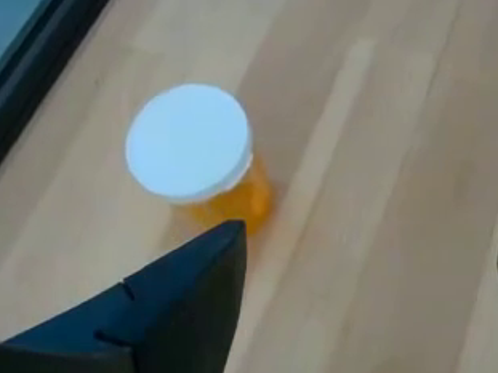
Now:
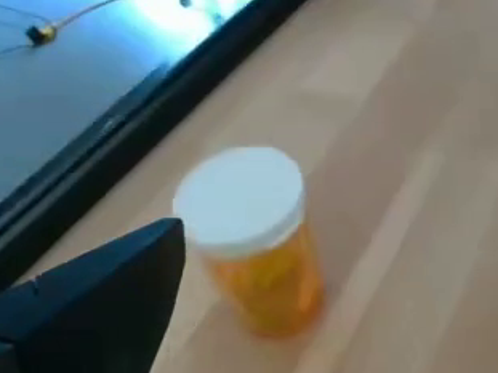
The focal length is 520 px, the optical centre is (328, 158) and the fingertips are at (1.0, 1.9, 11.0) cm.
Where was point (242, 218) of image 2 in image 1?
[198, 168]
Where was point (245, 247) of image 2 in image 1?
[206, 193]
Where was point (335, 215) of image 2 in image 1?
[273, 115]
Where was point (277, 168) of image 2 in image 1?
[220, 108]
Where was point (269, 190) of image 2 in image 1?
[216, 135]
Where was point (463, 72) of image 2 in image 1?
out of view
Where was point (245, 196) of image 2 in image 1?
[195, 143]
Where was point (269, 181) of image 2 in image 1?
[215, 124]
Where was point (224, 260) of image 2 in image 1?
[187, 203]
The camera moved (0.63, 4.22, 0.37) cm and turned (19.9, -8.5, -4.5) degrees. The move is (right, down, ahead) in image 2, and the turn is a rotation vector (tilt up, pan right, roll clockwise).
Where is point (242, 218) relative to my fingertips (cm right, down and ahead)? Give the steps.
Match in image 1: (198, 168)
Lens distortion: small
Corrected for the turn = (198, 168) rotated by (-19.9, 8.5, 4.5) degrees = (265, 347)
Disparity in y = 347 - 218 = 129 px
Pixels from centre = 347 - 158 = 189 px
Depth = (focal length · move down - pixels from centre · move ahead) / disparity = (520 · 4.22 - 189 · 0.37) / 129 = (2194.4 - 69.93) / 129 = 2124.47 / 129 = 16.5 cm
Right of the camera = (x - centre x) · depth / focal length = (242 - 328) · 16.5 / 520 = -2.7 cm
Down from the camera = (y - centre y) · depth / focal length = (218 - 158) · 16.5 / 520 = 1.9 cm
Offset = (right, down, depth) - fingertips = (-2.7, 1.9, 16.5) - (1.0, 1.9, 11.0) = (-3.7, 0.0, 5.5) cm
If I closed now, would that point be between the fingertips? no
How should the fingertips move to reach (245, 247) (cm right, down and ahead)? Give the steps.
Match in image 1: (206, 193)
Lens distortion: small
Corrected for the turn = (206, 193) rotated by (-19.9, 8.5, 4.5) degrees = (269, 376)
Disparity in y = 376 - 247 = 129 px
Pixels from centre = 376 - 158 = 218 px
Depth = (focal length · move down - pixels from centre · move ahead) / disparity = (520 · 4.22 - 218 · 0.37) / 129 = (2194.4 - 80.66) / 129 = 2113.74 / 129 = 16.4 cm
Right of the camera = (x - centre x) · depth / focal length = (245 - 328) · 16.4 / 520 = -2.6 cm
Down from the camera = (y - centre y) · depth / focal length = (247 - 158) · 16.4 / 520 = 2.8 cm
Offset = (right, down, depth) - fingertips = (-2.6, 2.8, 16.4) - (1.0, 1.9, 11.0) = (-3.6, 0.9, 5.4) cm
If I closed now, would that point be between the fingertips? no
